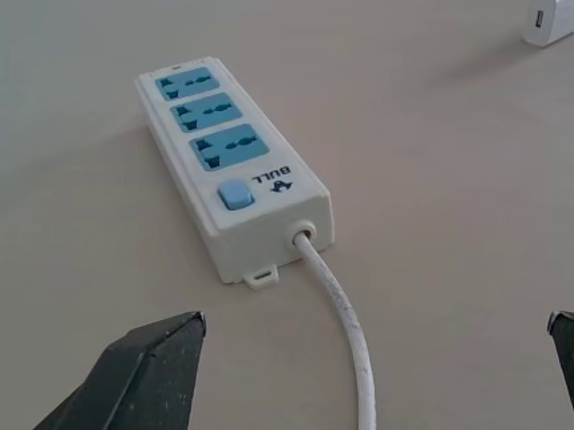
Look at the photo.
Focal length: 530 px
Q1. Looking at the picture, what's the actual width of the power strip at (x=250, y=192)? [centimeters]
A1. 5.6 cm

Q2. In three-dimensional space, how far apart are the white charger at (x=559, y=7) and the power strip at (x=250, y=192)? [centimeters]
A2. 27.8 cm

Q3. How far off is the power strip at (x=250, y=192) from whoever took this picture? [centimeters]
A3. 23.1 cm

Q4. Give me the range from the camera to the white charger at (x=559, y=7). [centimeters]
A4. 35.9 cm

